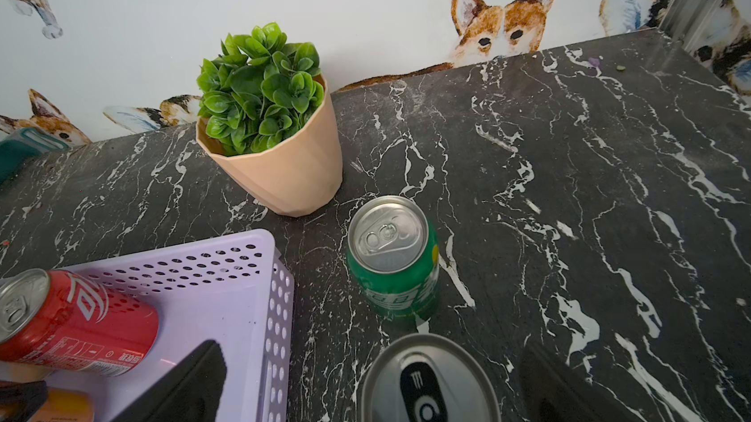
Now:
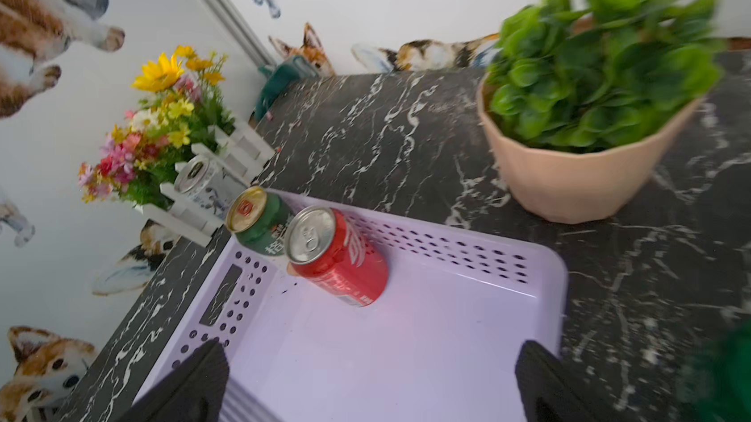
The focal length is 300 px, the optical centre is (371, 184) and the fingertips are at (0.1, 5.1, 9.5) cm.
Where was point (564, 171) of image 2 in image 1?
[262, 169]
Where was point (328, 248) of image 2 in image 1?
[39, 311]
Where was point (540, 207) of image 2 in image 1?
[279, 207]
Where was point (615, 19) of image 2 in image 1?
[257, 58]
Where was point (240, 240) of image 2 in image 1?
out of view
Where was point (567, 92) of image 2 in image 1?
[244, 110]
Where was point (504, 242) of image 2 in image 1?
[233, 237]
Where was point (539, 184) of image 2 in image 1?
[259, 186]
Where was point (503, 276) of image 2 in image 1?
[247, 275]
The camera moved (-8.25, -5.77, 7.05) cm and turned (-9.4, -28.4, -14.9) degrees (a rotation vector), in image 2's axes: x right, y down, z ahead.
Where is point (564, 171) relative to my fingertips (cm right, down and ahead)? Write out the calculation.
Same point in image 1: (262, 169)
Lens distortion: small
Without the rotation = (262, 169) rotated by (9.4, 28.4, 14.9) degrees = (427, 112)
Disparity in x = 427 - 564 = -137 px
Pixels from centre = 427 - 371 = 56 px
Depth = (focal length * move right - pixels from centre * move ahead) / disparity = (300 * (-8.25) - 56 * 7.05) / (-137) = (-2475 - 394.8) / (-137) = -2869.8 / (-137) = 20.9 cm
Right of the camera = (x - centre x) * depth / focal length = (564 - 371) * 20.9 / 300 = 13.4 cm
Down from the camera = (y - centre y) * depth / focal length = (171 - 184) * 20.9 / 300 = -0.9 cm
Offset = (right, down, depth) - fingertips = (13.4, -0.9, 20.9) - (0.1, 5.1, 9.5) = (13.3, -6.0, 11.4) cm
Would closing now pinch that exact spot? no
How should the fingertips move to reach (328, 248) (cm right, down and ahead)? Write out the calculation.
Same point in image 1: (39, 311)
Lens distortion: small
Without the rotation = (39, 311) rotated by (9.4, 28.4, 14.9) degrees = (260, 183)
Disparity in x = 260 - 328 = -68 px
Pixels from centre = 260 - 371 = -111 px
Depth = (focal length * move right - pixels from centre * move ahead) / disparity = (300 * (-8.25) - (-111) * 7.05) / (-68) = (-2475 - (-782.55)) / (-68) = -1692.45 / (-68) = 24.9 cm
Right of the camera ~ -3.6 cm
Down from the camera ~ 5.0 cm
Offset = (right, down, depth) - fingertips = (-3.6, 5.0, 24.9) - (0.1, 5.1, 9.5) = (-3.7, -0.1, 15.4) cm
Would closing now pinch that exact spot? no
